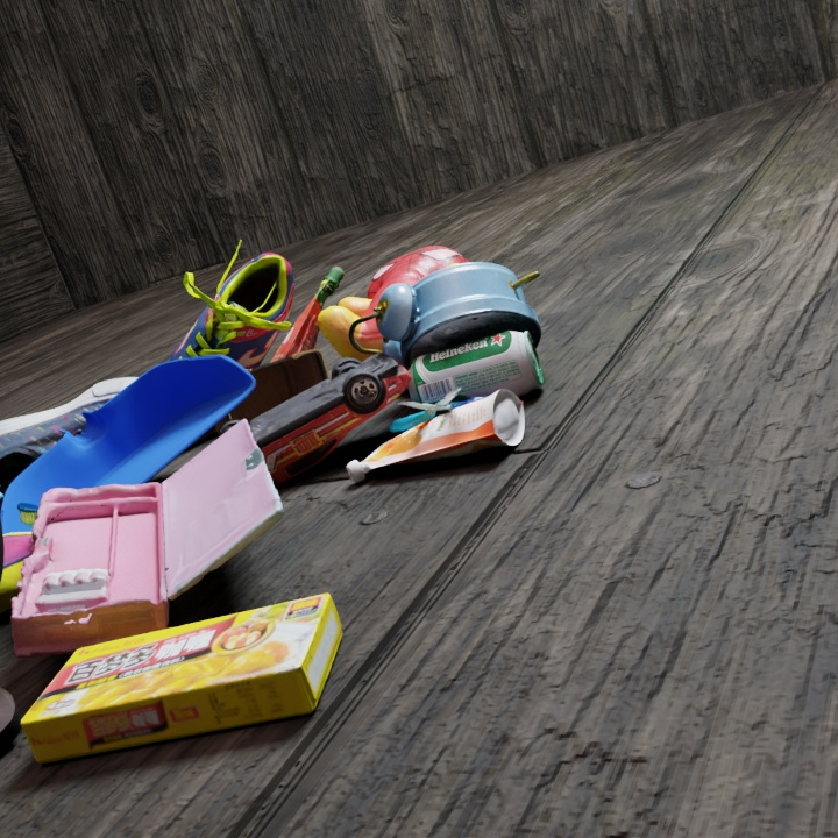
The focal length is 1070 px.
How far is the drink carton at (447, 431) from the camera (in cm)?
77.0
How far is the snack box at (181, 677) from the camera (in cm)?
53.7
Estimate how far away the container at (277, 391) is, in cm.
100.4
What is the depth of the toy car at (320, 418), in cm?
85.8
